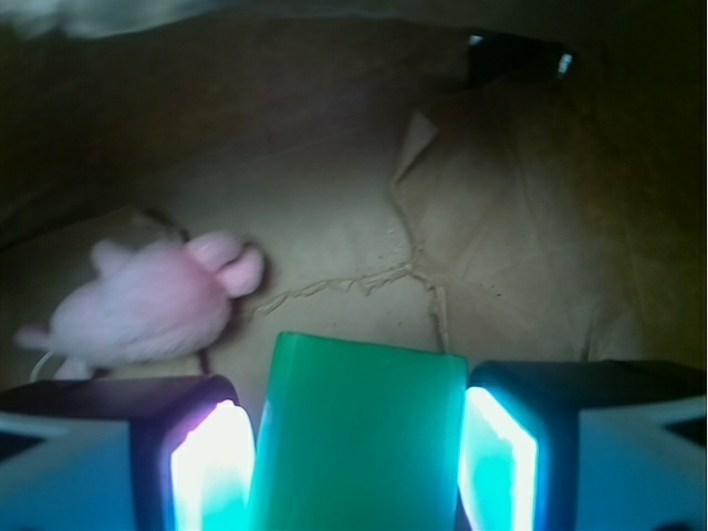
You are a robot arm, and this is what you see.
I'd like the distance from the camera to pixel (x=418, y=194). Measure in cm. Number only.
17.9
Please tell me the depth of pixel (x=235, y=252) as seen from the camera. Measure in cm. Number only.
15.7
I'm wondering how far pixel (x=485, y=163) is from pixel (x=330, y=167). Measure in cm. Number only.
7.7
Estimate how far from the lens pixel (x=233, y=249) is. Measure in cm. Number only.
15.6
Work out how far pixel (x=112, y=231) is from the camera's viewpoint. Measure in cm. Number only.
17.4
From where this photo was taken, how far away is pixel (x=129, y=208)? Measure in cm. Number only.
17.6
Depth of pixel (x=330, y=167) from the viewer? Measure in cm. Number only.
18.2
